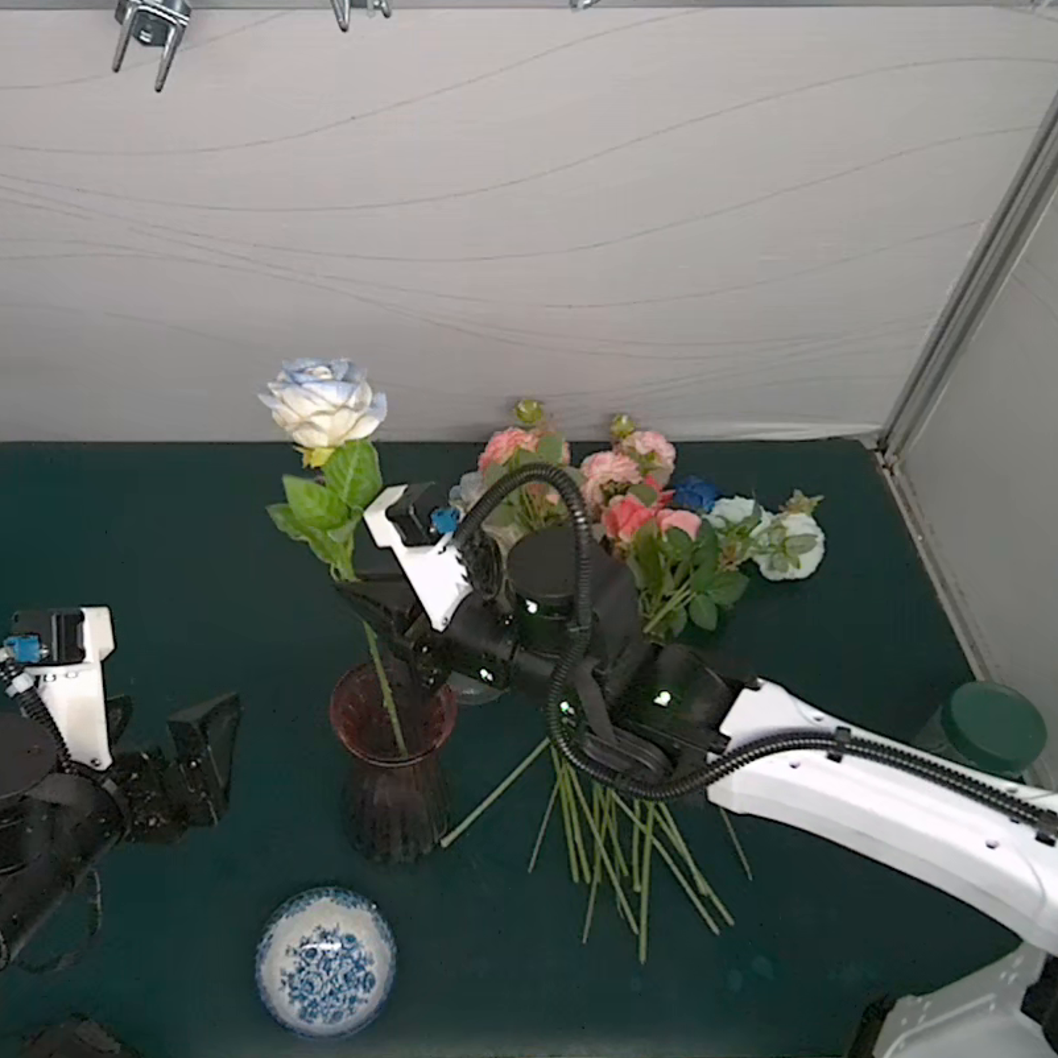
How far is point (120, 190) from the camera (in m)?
1.004
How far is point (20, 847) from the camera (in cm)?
44.6
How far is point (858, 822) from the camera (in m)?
0.493
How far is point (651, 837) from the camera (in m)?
0.894
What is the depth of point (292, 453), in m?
0.630
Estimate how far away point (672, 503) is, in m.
1.122
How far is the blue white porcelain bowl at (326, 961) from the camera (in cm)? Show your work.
Opposite edges: (273, 1013), (378, 909)
Real size ≈ 11.7 cm
Size in pixels = √((378 - 273)² + (1013 - 909)²) = 148 px
Focal length ≈ 960 px
Depth = focal length · real size / size in pixels = 960 · 11.7 / 148 = 75.9 cm
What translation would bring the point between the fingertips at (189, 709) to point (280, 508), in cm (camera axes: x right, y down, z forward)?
5.8, -13.5, 2.3
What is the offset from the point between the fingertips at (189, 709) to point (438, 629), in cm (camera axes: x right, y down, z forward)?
16.6, -5.5, -1.7
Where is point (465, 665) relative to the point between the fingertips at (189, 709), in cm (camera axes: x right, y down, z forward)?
18.3, -3.2, -2.3
